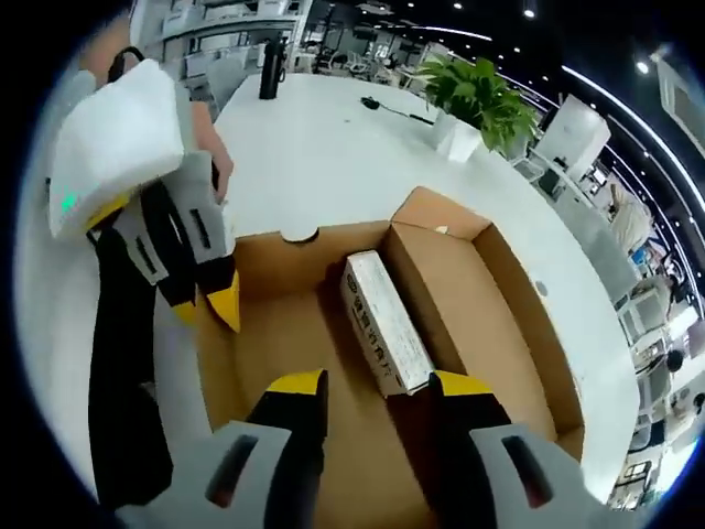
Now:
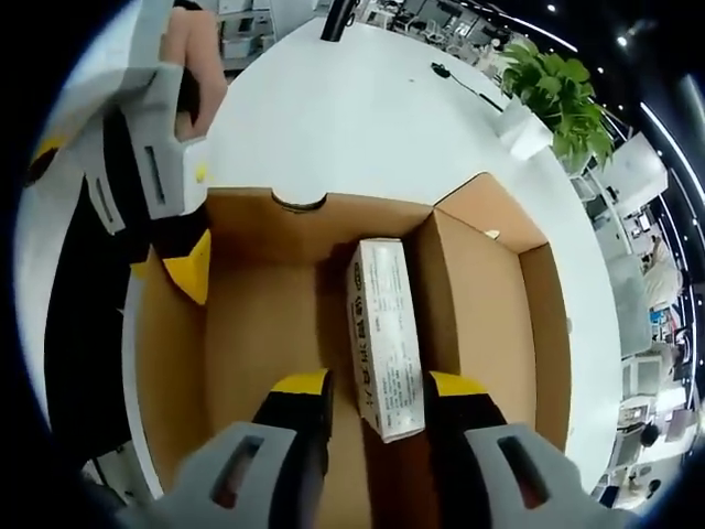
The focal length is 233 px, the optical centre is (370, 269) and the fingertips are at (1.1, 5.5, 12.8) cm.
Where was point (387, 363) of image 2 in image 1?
[392, 333]
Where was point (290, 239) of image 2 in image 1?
[296, 269]
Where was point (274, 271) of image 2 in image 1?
[285, 299]
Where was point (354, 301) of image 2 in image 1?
[353, 304]
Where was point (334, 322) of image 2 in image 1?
[343, 328]
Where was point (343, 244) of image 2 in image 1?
[334, 263]
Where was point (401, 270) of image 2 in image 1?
[382, 271]
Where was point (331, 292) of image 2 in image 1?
[332, 304]
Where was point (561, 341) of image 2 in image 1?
[536, 304]
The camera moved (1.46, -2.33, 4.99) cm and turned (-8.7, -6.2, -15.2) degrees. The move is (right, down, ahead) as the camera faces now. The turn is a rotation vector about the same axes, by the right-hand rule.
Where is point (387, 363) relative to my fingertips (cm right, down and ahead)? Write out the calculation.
Same point in image 1: (392, 333)
Lens distortion: small
Without the rotation = (392, 333) rotated by (8.7, 6.2, 15.2) degrees = (404, 304)
Shift in y = 304 − 363 = -59 px
Pixels from centre = 304 − 269 = 35 px
Depth = (focal length × move down − pixels from centre × move ahead) / shift = (233 × (-2.33) − 35 × 4.99) / (-59) = (-542.89 − 174.65) / (-59) = -717.54 / (-59) = 12.2 cm
Right of the camera ≈ 1.0 cm
Down from the camera ≈ 5.2 cm
From the fingertips = (right, down, depth) − fingertips = (1.0, 5.2, 12.2) − (1.1, 5.5, 12.8) = (-0.1, -0.3, -0.6) cm
Is that point where the fingertips would close? yes
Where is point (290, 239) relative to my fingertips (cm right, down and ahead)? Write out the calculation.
Same point in image 1: (296, 269)
Lens distortion: small
Without the rotation = (296, 269) rotated by (8.7, 6.2, 15.2) degrees = (329, 218)
Shift in x = 329 − 290 = 39 px
Pixels from centre = 329 − 370 = -41 px
Depth = (focal length × move right − pixels from centre × move ahead) / shift = (233 × 1.46 − (-41) × 4.99) / 39 = (340.18 − (-204.59)) / 39 = 544.77 / 39 = 14.0 cm
Right of the camera ≈ -5.0 cm
Down from the camera ≈ -1.9 cm
From the fingertips = (right, down, depth) − fingertips = (-5.0, -1.9, 14.0) − (1.1, 5.5, 12.8) = (-6.1, -7.4, 1.2) cm
Is that point where the fingertips would close? no
